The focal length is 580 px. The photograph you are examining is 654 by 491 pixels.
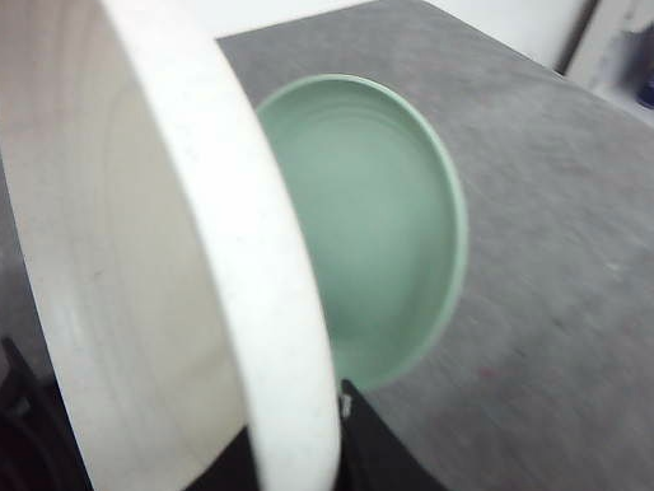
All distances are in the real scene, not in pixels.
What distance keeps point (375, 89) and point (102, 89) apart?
20.8 centimetres

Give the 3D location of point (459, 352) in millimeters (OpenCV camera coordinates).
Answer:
(103, 84, 450)

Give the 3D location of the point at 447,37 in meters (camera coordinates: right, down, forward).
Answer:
(0.174, -0.302, 0.856)

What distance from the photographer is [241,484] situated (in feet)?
0.27

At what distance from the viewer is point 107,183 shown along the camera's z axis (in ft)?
0.63

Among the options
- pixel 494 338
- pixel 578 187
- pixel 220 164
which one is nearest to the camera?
pixel 220 164

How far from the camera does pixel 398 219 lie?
358mm

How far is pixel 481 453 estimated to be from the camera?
15.43 inches

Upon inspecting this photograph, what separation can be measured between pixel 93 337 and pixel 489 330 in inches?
13.32

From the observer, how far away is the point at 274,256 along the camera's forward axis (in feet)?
0.25

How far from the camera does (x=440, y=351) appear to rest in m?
0.45

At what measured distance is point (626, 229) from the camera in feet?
1.94

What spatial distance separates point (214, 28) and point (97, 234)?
0.61 metres

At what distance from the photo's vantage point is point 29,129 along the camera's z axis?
0.20 metres

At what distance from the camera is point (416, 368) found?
434mm

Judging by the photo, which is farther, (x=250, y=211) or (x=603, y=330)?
(x=603, y=330)

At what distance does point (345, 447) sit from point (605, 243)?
0.54 metres

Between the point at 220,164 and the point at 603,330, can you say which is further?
the point at 603,330

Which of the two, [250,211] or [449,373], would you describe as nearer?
[250,211]

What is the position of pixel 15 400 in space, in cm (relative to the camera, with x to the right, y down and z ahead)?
(-18.4, 9.2, 33.7)

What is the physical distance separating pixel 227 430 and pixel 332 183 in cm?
24.3

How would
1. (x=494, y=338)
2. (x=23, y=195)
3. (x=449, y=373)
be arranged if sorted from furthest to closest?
(x=494, y=338), (x=449, y=373), (x=23, y=195)

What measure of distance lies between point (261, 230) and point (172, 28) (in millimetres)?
31
